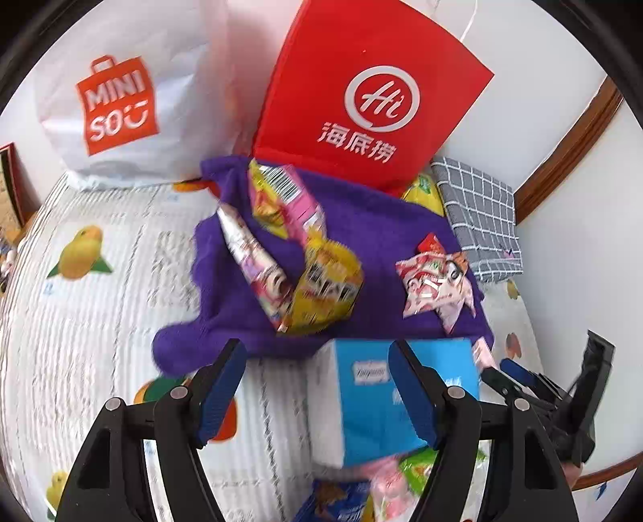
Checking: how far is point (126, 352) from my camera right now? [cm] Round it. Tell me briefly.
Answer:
Somewhere near 14 cm.
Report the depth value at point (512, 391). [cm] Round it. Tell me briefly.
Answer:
Looks like 17 cm.
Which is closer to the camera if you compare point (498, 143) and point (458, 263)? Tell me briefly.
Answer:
Point (458, 263).
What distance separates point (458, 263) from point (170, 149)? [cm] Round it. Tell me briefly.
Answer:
roughly 34 cm
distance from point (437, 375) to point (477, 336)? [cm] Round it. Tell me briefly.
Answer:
My estimate is 23 cm.
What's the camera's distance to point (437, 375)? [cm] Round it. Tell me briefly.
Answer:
It's 8 cm away.
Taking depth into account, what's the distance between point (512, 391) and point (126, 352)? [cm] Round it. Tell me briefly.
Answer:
Roughly 35 cm in a straight line.
